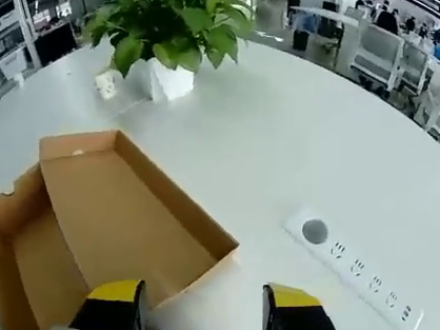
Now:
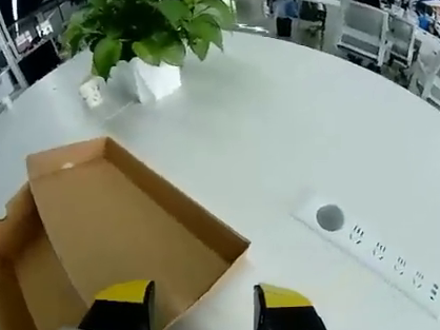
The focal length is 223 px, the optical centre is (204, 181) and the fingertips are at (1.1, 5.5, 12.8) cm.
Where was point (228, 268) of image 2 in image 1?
[215, 265]
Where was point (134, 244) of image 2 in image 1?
[134, 232]
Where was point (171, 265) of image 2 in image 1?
[164, 255]
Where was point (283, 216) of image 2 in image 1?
[273, 225]
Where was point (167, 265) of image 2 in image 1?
[161, 255]
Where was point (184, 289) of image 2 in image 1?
[174, 276]
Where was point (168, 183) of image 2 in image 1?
[171, 181]
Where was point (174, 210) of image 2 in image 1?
[173, 206]
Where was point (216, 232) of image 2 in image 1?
[209, 231]
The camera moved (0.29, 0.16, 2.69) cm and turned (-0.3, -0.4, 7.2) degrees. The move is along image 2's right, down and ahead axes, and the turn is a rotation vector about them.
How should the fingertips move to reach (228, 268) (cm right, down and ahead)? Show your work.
Same point in image 1: (215, 265)
Lens distortion: small
With the camera's turn undone = (215, 265) rotated by (0.3, 0.4, -7.2) degrees = (227, 262)
Parallax in y = 262 − 268 = -6 px, too small to triangulate
Depth by eye ≈ 21.9 cm
Right of the camera ≈ 2.5 cm
Down from the camera ≈ 9.2 cm
Offset = (right, down, depth) − fingertips = (2.5, 9.2, 21.9) − (1.1, 5.5, 12.8) = (1.4, 3.7, 9.1) cm
If I closed now, would that point be between the fingertips? no
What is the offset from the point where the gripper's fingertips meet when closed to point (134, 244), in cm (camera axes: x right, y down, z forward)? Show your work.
Same point in image 1: (134, 232)
Lens distortion: small
With the camera's turn undone = (134, 232) rotated by (0.3, 0.4, -7.2) degrees = (143, 239)
Parallax in x = 143 − 134 = 9 px, too small to triangulate
Depth by eye ≈ 23.5 cm
Right of the camera ≈ -7.9 cm
Down from the camera ≈ 7.1 cm
Offset = (right, down, depth) − fingertips = (-7.9, 7.1, 23.5) − (1.1, 5.5, 12.8) = (-9.0, 1.6, 10.7) cm
If I closed now, would that point be between the fingertips? no
